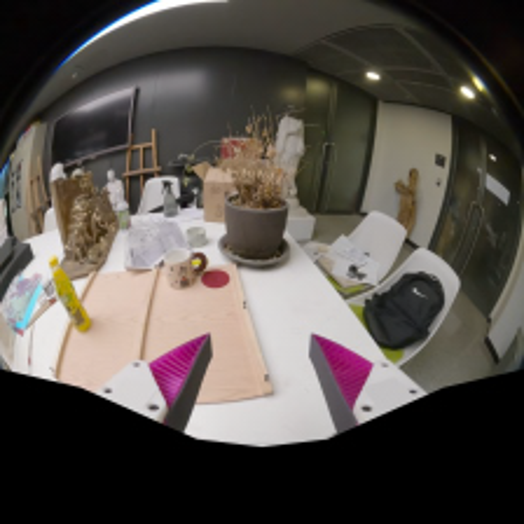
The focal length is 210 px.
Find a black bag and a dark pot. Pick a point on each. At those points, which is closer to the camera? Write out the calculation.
Black bag: at (403, 307), depth ≈ 78.6 cm
Dark pot: at (256, 223), depth ≈ 63.8 cm
Compare the depths: 63.8 < 78.6
Closer to the camera: dark pot
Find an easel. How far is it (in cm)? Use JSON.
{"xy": [141, 164], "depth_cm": 201.3}
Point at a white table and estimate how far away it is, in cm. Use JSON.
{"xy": [270, 328], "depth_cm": 49.9}
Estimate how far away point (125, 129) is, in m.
1.631
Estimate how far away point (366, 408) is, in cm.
6.2
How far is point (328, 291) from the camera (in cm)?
64.3
